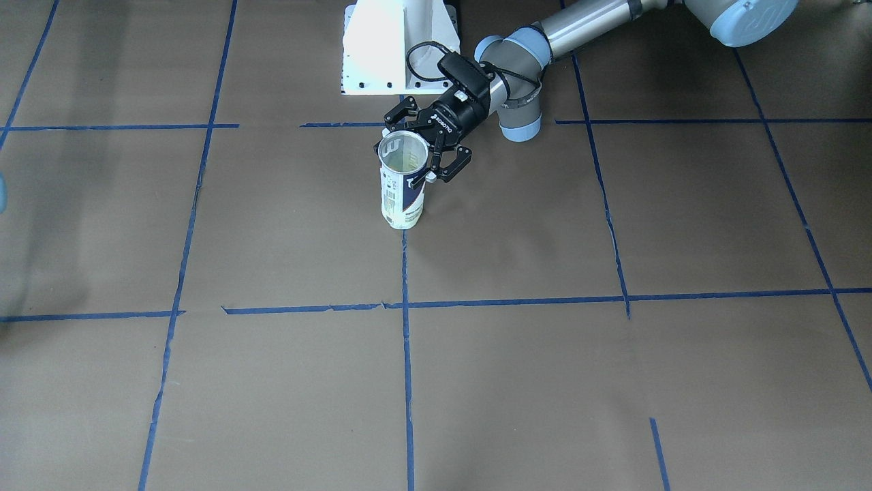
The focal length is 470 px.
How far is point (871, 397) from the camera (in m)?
0.803
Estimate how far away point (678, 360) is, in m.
0.813
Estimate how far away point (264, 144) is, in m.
0.960
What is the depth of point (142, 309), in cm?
81.1
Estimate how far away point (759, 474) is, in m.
0.749
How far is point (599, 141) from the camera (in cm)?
100.7
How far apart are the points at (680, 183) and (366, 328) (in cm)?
69.6
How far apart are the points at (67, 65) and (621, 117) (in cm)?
120.6
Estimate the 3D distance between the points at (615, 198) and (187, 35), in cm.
101.0
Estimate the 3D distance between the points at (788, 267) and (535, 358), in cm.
53.0
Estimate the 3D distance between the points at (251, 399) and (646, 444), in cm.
63.7
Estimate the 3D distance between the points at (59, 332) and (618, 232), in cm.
100.6
